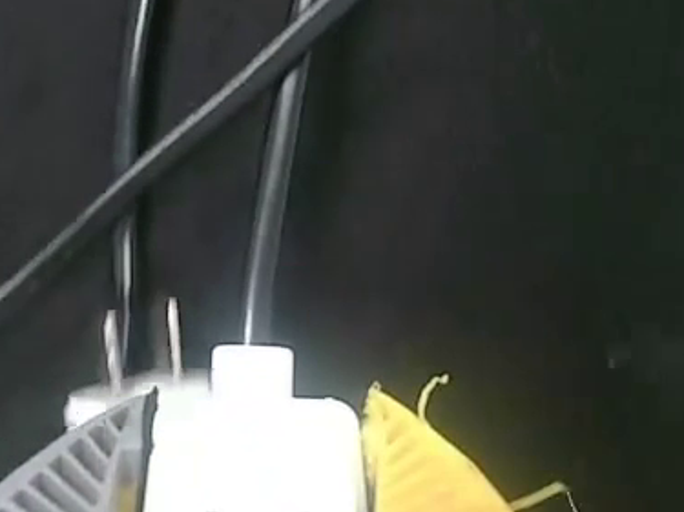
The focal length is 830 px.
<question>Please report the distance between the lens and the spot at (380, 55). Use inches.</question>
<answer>That's 5.8 inches.</answer>
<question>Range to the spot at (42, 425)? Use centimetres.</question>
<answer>Looks like 13.7 centimetres.</answer>
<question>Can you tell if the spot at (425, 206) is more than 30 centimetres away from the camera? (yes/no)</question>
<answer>No.</answer>
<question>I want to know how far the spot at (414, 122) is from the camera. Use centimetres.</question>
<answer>15.0 centimetres.</answer>
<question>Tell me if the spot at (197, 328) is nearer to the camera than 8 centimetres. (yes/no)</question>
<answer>No.</answer>
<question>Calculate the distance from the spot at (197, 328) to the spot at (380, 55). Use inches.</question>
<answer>About 2.3 inches, straight-line.</answer>
